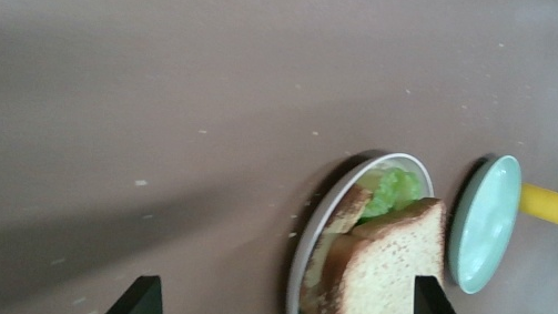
gripper has to go right for the bread at [373, 262]?
(A) Yes
(B) No
A
Find the depth of the bread at [373, 262].
(A) 0.31 m
(B) 0.52 m
A
